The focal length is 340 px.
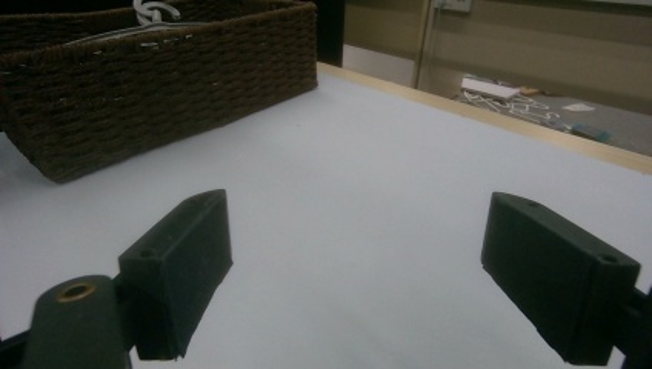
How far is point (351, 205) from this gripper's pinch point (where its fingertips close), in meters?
0.200

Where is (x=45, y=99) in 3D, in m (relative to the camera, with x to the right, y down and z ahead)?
(-0.250, -0.076, 0.296)

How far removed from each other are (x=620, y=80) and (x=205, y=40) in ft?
5.254

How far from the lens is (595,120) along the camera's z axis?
6.464 ft

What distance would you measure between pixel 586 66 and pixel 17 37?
1758mm

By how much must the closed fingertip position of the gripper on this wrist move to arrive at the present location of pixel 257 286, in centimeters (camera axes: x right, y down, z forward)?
(-5.7, 6.7, 12.6)

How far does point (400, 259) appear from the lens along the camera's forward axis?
0.852ft

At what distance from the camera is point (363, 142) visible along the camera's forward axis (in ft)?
1.324

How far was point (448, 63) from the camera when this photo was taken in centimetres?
175.7

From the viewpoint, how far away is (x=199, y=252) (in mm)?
79

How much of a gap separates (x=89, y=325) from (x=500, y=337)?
0.226 m

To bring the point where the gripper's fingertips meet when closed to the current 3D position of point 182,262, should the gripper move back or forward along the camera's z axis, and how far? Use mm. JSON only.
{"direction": "back", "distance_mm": 41}

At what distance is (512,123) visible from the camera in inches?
19.14

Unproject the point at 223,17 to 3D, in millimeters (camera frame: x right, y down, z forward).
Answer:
(-190, -312, 623)

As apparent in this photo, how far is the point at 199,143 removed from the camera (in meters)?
0.399

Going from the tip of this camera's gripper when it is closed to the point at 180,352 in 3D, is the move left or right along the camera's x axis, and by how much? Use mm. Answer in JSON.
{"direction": "left", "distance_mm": 40}

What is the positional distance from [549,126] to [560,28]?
0.745 metres

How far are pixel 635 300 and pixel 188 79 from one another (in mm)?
411

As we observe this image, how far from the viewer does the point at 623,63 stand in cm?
127.0

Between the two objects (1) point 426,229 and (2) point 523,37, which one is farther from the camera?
(2) point 523,37

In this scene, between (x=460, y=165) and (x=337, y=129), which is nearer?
(x=460, y=165)

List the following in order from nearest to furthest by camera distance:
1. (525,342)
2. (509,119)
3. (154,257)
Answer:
1. (154,257)
2. (525,342)
3. (509,119)

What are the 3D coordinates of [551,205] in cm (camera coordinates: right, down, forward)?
(21.0, 2.0, 31.0)

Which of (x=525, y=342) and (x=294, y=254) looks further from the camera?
(x=294, y=254)

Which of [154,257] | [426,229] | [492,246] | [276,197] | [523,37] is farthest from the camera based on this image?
[523,37]

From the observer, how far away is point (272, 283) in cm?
24.0

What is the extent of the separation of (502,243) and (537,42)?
1.714 metres
